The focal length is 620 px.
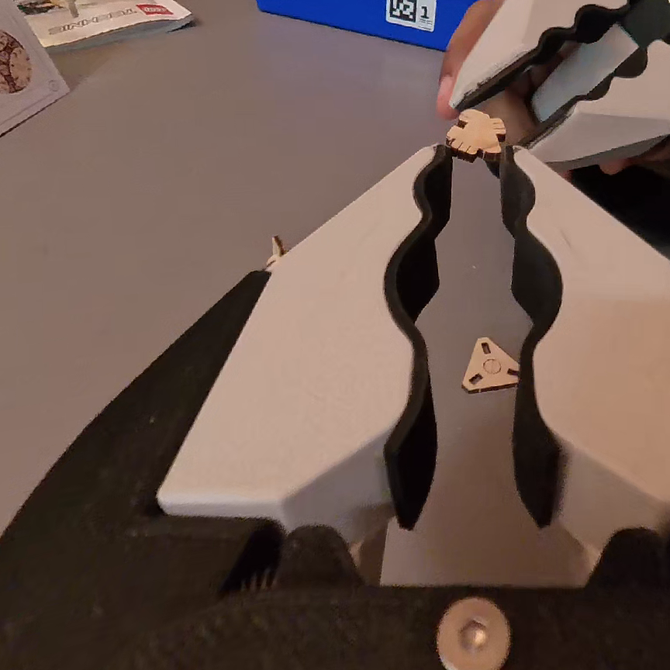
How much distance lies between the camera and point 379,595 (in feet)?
0.192

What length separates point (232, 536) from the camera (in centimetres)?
7.0

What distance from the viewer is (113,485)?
0.253 ft

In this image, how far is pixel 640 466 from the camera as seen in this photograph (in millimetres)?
65

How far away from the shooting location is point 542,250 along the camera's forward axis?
0.095 m

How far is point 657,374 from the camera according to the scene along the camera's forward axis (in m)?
0.073

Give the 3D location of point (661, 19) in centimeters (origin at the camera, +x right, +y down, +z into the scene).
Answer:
(11.9, -11.4, 19.0)

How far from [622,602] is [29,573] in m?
0.054

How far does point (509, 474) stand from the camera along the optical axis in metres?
0.242

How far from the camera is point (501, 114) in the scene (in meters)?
0.230

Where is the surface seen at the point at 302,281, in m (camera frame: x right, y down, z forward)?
(-0.003, -0.009, 0.097)

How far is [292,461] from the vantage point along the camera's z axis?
75mm

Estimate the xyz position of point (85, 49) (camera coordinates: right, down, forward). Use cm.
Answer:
(-16.6, -20.4, 46.1)
